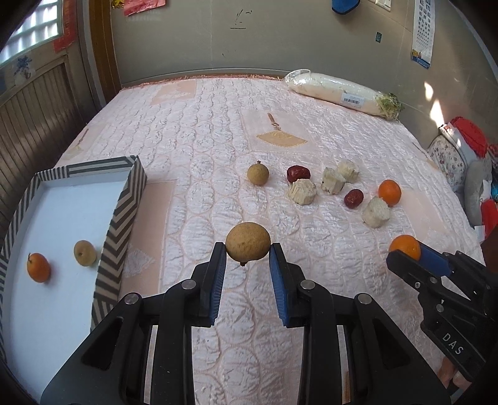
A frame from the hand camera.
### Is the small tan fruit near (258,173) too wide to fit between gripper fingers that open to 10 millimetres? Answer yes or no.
Yes

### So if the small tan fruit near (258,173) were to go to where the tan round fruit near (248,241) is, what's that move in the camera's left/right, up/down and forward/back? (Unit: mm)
left 12 / down 53 / back 87

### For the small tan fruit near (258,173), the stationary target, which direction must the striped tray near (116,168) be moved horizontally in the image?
right

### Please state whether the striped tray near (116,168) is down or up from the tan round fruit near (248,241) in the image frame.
up

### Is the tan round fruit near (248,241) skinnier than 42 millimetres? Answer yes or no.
Yes

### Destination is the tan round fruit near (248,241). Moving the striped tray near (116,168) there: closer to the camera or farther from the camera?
closer

